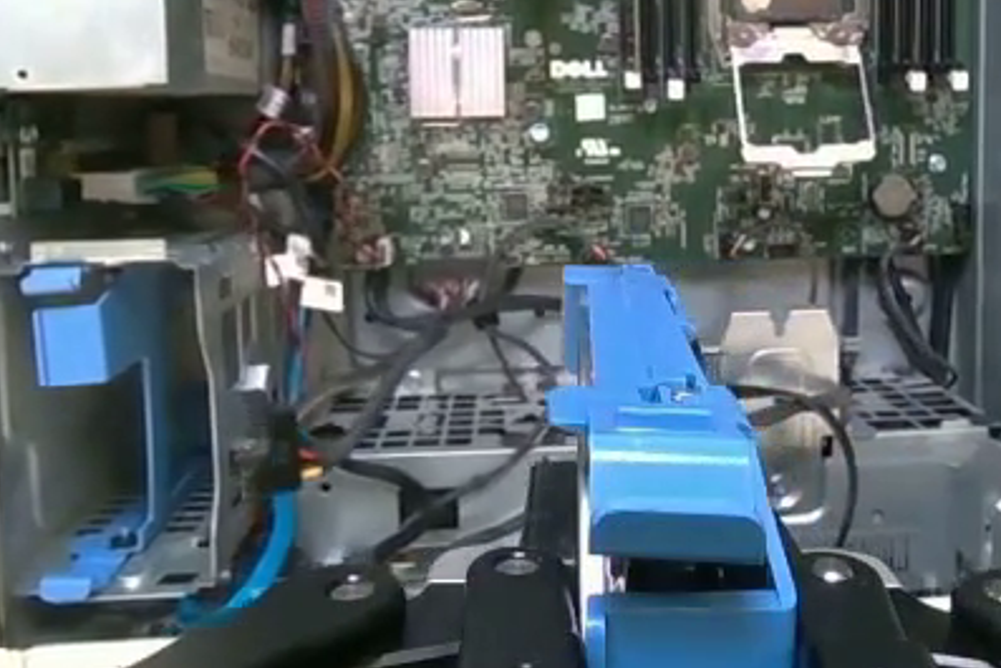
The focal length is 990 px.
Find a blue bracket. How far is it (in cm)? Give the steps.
Location: (692, 664)
Edge pixels: (585, 527), (767, 500)
Size in the image = sqrt((767 - 585)^2 + (527 - 500)^2) = 184 px
True size: about 1.9 cm
Distance = focal length * true size / size in the image = 990 * 1.9 / 184 = 10.2 cm
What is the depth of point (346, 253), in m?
0.460
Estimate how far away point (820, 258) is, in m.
0.493
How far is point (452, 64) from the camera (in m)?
0.455
